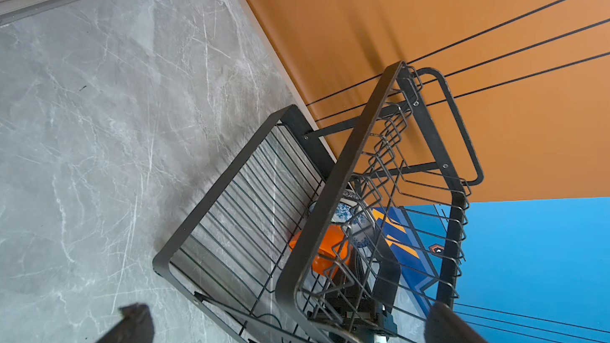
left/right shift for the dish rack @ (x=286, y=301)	Left by 0.2cm.
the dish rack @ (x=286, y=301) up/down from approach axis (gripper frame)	Down by 5.8cm.
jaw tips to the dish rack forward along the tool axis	5.3cm.
